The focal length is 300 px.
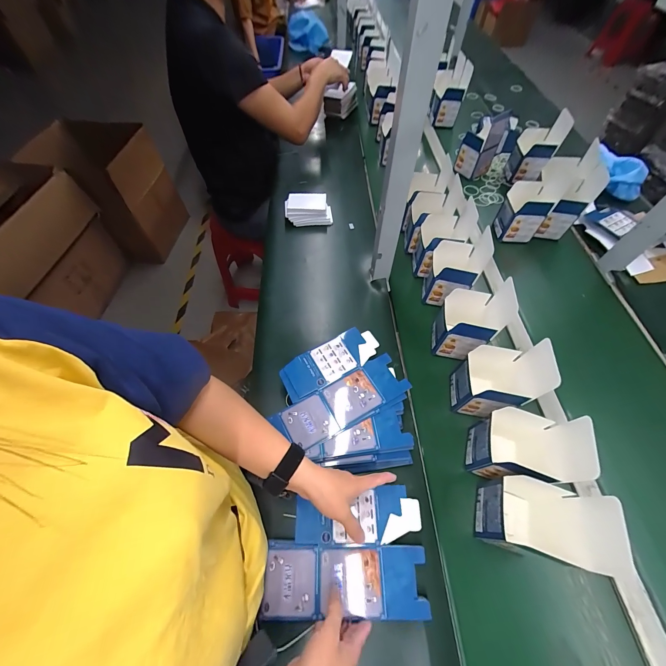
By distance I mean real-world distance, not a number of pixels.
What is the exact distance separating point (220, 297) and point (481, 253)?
134.1 centimetres

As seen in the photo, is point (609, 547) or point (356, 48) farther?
point (356, 48)

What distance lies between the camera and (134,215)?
4.896ft

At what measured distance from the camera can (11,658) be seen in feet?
0.428

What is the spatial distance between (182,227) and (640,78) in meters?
2.527

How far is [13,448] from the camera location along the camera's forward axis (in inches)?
6.19

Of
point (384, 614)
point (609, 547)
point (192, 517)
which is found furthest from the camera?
point (384, 614)

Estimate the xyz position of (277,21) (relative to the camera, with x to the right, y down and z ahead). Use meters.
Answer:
(-0.300, -1.698, 1.616)

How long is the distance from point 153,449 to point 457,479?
521mm

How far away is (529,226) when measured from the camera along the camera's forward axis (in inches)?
29.24

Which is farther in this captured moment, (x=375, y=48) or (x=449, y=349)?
(x=375, y=48)

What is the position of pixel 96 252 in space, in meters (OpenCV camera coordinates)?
(-1.174, -0.398, 1.470)

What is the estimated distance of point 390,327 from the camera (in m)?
0.658

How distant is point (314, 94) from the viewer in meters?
0.834

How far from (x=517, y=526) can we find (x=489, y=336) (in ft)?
1.001

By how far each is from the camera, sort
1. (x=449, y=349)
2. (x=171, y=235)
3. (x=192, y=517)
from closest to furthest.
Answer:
1. (x=192, y=517)
2. (x=449, y=349)
3. (x=171, y=235)

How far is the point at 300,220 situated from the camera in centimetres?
80.8

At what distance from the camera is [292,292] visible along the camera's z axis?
2.365ft

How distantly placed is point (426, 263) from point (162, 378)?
23.29 inches

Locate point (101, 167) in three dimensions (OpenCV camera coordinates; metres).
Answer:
(-1.000, -0.714, 1.278)

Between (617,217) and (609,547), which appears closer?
(609,547)

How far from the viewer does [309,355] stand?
0.558 meters

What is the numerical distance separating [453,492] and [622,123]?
228.5 cm
